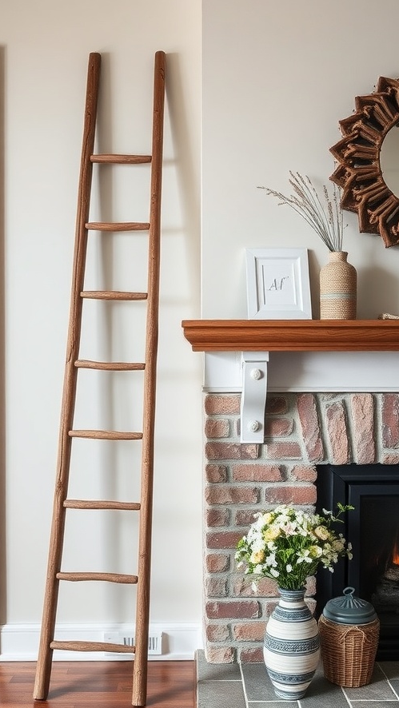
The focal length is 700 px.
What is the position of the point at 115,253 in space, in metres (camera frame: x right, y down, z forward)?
(-0.32, -0.38, 2.64)

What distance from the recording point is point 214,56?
2.42m

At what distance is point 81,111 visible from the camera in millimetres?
2623

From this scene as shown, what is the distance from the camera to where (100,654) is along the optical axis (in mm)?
2645

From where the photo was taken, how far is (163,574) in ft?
8.75

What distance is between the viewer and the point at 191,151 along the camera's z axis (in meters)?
2.64

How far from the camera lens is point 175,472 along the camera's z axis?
266 cm

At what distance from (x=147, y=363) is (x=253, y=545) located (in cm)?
71

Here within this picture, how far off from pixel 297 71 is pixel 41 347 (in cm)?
135

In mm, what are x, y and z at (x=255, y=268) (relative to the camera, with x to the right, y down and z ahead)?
(190, -292, 2380)

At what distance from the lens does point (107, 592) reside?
265 centimetres

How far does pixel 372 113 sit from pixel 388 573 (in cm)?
163

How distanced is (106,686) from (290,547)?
0.84 metres

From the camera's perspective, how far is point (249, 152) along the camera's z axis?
2422 mm

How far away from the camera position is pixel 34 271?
8.66 ft

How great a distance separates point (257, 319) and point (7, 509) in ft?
3.95

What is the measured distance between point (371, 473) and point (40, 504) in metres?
1.23

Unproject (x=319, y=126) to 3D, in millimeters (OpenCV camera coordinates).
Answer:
(415, -787, 2425)
